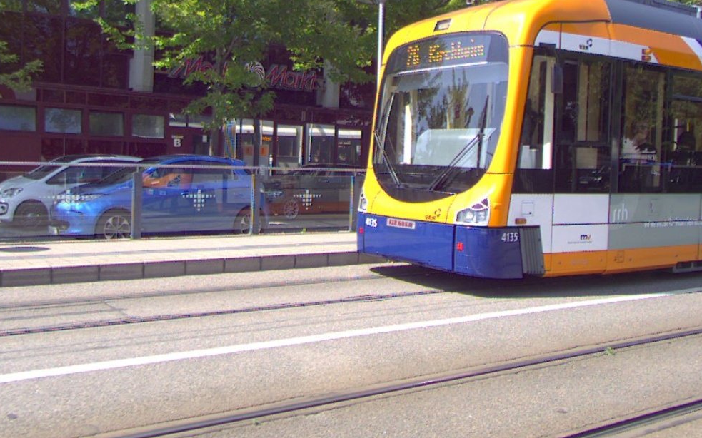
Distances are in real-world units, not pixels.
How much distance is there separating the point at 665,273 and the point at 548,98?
248cm

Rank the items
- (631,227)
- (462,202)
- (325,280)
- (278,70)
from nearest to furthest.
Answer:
1. (325,280)
2. (462,202)
3. (631,227)
4. (278,70)

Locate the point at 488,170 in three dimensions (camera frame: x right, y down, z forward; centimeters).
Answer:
(145, -52, 785)

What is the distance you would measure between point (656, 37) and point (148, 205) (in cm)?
772

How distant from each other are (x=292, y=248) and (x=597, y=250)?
137 inches

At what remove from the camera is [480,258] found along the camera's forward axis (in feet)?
25.2

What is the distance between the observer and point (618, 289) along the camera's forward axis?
7.94 meters

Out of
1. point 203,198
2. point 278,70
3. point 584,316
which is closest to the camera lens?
point 584,316

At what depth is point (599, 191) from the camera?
8.36 m

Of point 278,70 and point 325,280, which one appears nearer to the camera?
point 325,280

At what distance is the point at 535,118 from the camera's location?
25.1 feet

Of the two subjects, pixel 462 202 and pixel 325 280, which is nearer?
pixel 325 280

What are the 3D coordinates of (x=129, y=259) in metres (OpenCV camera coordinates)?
(-2.38, 0.42, 7.36)

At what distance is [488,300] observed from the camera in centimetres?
685

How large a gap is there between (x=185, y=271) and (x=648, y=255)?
5.51 metres

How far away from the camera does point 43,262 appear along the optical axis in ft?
22.6

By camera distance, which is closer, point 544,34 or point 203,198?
point 544,34

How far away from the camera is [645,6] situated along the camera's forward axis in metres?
8.83

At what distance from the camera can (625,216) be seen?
28.4ft

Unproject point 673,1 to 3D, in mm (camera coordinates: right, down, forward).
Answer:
(4070, -2682, 9498)

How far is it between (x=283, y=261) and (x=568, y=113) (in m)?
3.59

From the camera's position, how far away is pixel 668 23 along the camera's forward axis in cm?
899

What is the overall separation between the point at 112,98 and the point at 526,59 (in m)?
14.5
